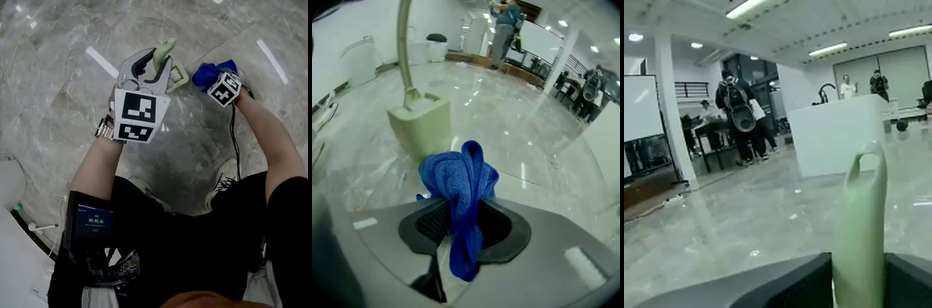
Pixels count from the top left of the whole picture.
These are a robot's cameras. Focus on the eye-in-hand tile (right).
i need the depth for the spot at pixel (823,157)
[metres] It's about 1.465 metres away.
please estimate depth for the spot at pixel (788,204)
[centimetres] The spot at pixel (788,204) sits about 111.5 centimetres away.
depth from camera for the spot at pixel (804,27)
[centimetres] Estimated at 433.3 centimetres.
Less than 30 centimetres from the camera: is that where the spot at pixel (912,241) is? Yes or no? no
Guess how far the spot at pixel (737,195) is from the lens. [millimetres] Around 1630 millimetres.
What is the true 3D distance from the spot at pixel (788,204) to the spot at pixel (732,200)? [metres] I get 0.576 metres.
